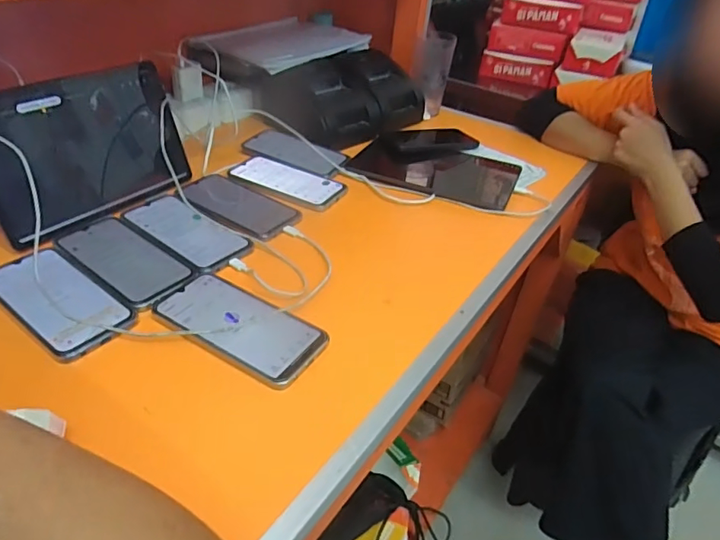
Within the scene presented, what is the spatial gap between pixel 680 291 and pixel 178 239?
77.0cm

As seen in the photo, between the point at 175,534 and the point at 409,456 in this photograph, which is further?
the point at 409,456

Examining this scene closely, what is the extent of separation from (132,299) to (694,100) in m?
0.807

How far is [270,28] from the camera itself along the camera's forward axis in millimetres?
1009

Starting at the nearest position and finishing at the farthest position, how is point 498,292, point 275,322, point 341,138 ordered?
1. point 275,322
2. point 498,292
3. point 341,138

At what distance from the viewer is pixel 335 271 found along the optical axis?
58.5 centimetres

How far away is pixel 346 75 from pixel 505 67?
54.8 centimetres

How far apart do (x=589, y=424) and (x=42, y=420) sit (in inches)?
28.16

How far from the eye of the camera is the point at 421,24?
99.4 cm

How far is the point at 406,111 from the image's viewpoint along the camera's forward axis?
0.961 metres

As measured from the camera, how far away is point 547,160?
939 mm

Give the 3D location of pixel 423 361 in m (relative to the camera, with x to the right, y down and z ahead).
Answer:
(0.061, 0.088, 0.484)

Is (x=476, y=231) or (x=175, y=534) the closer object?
(x=175, y=534)

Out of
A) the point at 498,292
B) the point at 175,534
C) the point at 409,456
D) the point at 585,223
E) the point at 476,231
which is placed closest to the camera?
the point at 175,534

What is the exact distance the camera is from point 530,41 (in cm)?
122.0

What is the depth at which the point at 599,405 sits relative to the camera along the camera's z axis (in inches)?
29.95

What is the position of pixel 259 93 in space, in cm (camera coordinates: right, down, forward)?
(-18.8, -32.8, 94.4)

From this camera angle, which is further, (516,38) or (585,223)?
(585,223)

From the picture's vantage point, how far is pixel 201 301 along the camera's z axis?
52.1 cm

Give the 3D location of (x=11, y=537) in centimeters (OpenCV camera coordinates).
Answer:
(-13.7, 10.5, 19.9)

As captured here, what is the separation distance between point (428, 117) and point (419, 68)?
0.103m

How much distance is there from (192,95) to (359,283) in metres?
0.528

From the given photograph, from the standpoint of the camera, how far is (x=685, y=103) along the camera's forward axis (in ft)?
2.484
